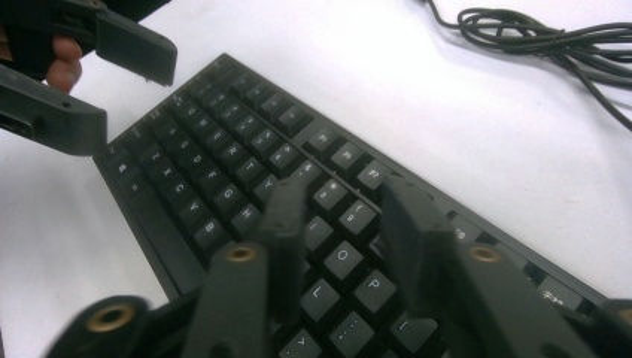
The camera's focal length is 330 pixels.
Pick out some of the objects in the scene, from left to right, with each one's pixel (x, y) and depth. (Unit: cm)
black keyboard: [193, 176], 19.3 cm
coiled black cable: [596, 54], 18.2 cm

